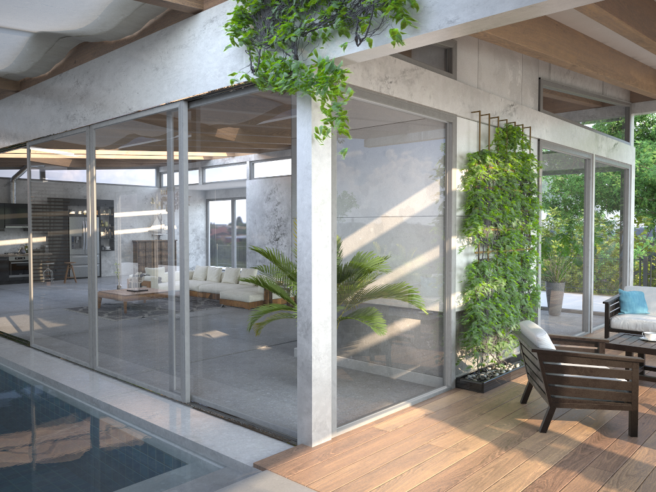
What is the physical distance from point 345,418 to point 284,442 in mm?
512

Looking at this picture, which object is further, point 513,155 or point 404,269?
point 513,155

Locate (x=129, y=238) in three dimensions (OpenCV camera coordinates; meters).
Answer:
(-2.01, -0.07, 5.76)

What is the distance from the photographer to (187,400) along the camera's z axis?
515cm

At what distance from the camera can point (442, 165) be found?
537 cm

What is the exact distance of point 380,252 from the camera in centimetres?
470

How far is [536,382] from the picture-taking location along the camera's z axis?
15.6 ft

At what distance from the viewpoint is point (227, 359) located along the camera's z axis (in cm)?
485

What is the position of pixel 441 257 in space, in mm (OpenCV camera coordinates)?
(1073, 113, 5393)

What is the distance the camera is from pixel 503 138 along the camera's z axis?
242 inches

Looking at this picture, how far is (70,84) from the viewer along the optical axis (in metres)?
6.56

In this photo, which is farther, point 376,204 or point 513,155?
point 513,155

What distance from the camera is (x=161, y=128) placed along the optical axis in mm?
5315

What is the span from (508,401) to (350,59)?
3.29 metres

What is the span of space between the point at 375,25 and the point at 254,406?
3.03 m

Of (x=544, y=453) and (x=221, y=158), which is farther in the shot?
(x=221, y=158)

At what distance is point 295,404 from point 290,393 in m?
0.09

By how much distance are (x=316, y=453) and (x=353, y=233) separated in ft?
5.37

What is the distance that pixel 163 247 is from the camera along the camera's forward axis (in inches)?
210

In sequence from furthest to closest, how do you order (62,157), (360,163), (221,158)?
(62,157)
(221,158)
(360,163)

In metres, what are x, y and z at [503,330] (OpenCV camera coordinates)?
(1.86, 0.89, 6.00)

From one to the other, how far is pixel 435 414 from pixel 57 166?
5.28 metres

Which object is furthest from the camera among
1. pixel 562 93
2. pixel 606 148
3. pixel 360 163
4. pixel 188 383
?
pixel 606 148
